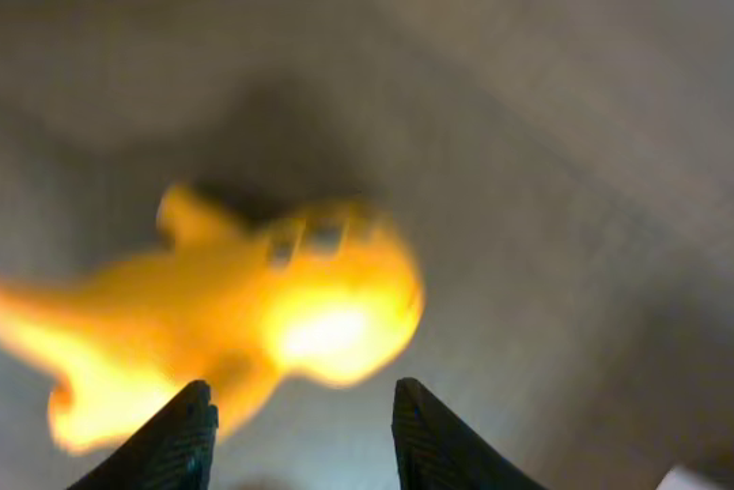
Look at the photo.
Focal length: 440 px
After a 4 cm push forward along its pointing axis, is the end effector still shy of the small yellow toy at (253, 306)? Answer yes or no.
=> Yes.
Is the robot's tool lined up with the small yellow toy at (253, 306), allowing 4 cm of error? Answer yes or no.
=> Yes.
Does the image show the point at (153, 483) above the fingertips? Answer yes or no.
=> No.
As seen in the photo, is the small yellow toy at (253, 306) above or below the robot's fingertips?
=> Above.
